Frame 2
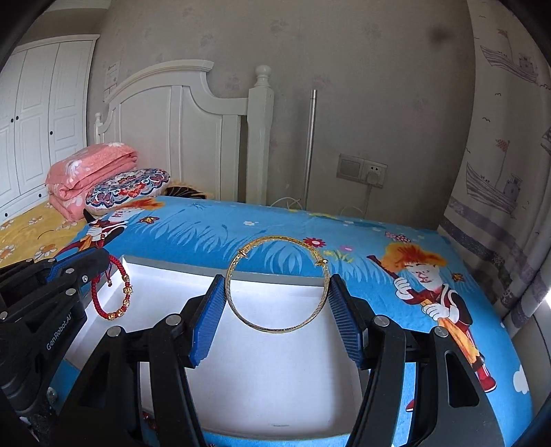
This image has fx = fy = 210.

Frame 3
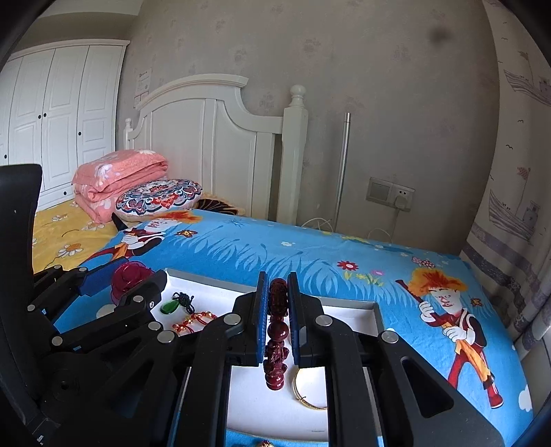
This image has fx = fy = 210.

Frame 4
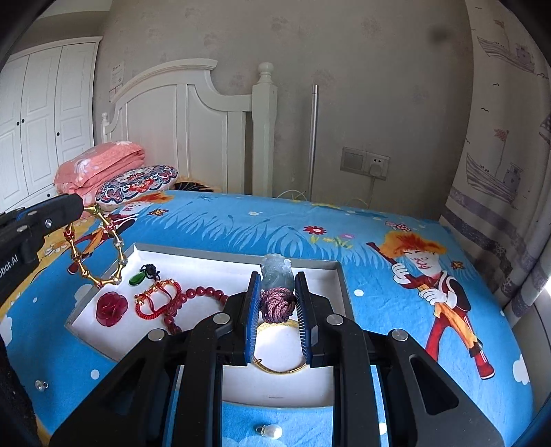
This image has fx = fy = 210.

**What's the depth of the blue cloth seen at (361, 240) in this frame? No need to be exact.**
358mm

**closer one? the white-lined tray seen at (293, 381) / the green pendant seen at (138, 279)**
The white-lined tray

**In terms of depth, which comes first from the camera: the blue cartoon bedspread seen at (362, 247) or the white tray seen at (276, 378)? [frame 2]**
The white tray

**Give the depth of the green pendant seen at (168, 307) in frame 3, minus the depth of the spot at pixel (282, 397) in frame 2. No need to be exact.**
98mm

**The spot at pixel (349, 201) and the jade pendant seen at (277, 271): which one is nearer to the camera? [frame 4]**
The jade pendant seen at (277, 271)

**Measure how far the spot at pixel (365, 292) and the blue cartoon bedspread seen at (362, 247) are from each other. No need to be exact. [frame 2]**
119mm

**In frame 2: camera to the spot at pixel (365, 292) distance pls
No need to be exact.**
259mm

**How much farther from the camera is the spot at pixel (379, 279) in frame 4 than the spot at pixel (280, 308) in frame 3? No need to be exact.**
163mm

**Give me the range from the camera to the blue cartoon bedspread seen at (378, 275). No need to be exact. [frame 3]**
350mm

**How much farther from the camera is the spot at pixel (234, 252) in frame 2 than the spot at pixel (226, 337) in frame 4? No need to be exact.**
252mm

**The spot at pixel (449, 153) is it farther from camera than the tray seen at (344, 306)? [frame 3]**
Yep

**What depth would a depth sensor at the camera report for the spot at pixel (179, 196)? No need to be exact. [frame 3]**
708mm

